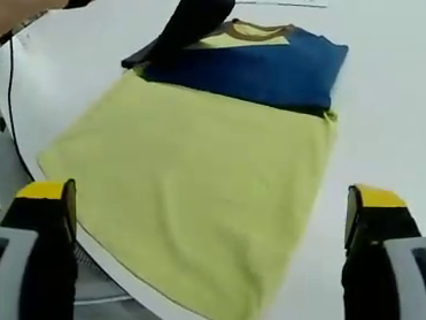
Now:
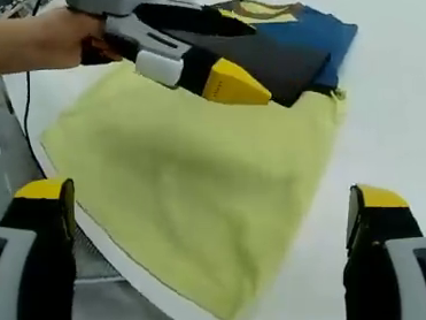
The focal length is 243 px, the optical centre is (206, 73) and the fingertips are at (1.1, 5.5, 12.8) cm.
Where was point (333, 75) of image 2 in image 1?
[326, 96]
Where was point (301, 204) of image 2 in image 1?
[299, 220]
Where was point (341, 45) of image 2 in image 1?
[333, 66]
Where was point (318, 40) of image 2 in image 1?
[310, 62]
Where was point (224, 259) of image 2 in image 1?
[227, 271]
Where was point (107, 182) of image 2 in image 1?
[107, 201]
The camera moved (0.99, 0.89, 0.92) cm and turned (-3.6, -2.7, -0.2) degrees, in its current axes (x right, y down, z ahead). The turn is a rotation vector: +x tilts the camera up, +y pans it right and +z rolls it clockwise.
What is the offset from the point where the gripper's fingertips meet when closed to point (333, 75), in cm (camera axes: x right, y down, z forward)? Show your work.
Same point in image 1: (326, 96)
Lens distortion: too large to triangulate
Depth ≈ 24.5 cm
Right of the camera ≈ 14.1 cm
Down from the camera ≈ 0.2 cm
From the fingertips = (right, down, depth) − fingertips = (14.1, 0.2, 24.5) − (1.1, 5.5, 12.8) = (13.0, -5.3, 11.7) cm
Between the fingers? no
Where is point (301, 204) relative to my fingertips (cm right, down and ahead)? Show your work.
Same point in image 1: (299, 220)
Lens distortion: too large to triangulate
Depth ≈ 16.3 cm
Right of the camera ≈ 7.5 cm
Down from the camera ≈ 10.3 cm
From the fingertips = (right, down, depth) − fingertips = (7.5, 10.3, 16.3) − (1.1, 5.5, 12.8) = (6.4, 4.8, 3.5) cm
Between the fingers? no
